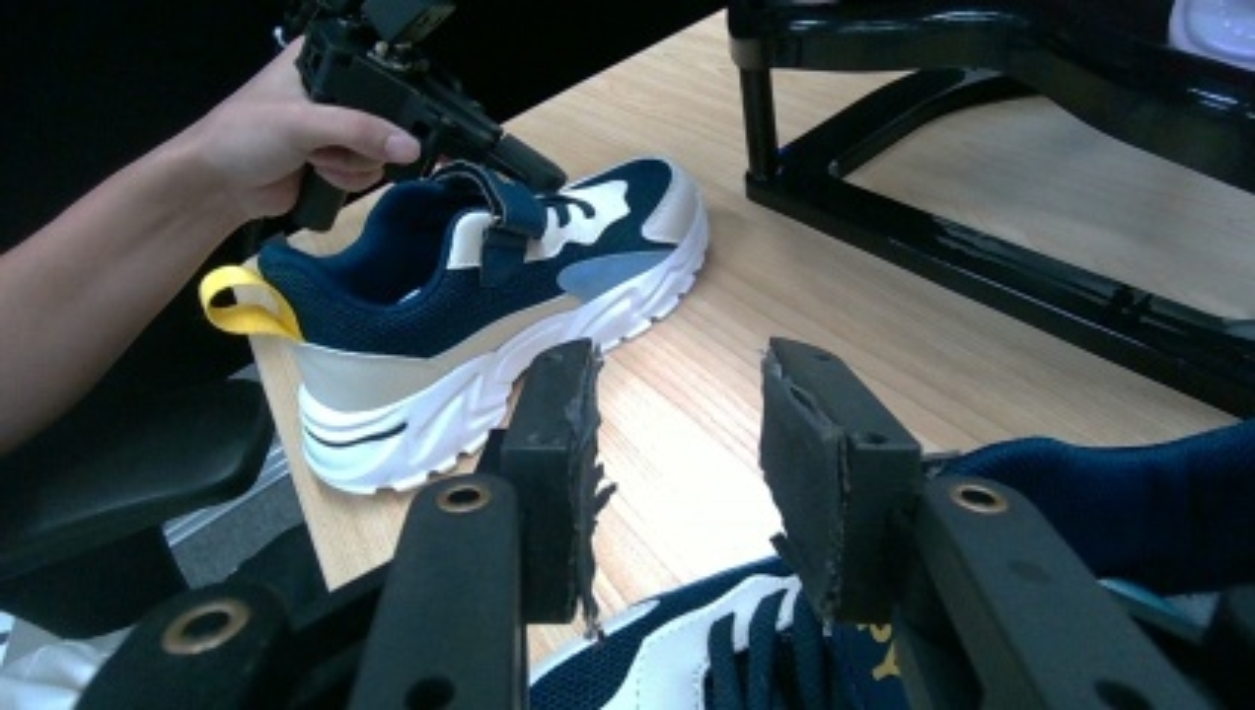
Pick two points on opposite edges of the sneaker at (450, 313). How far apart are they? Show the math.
Physical size ≈ 19.9 cm
Endpoints: (304, 384), (699, 195)
Apparent size = sqrt((699 - 304)^2 + (384 - 195)^2) = 438 px
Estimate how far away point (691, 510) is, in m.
0.238
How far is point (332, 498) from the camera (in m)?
0.287
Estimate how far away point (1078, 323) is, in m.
0.241
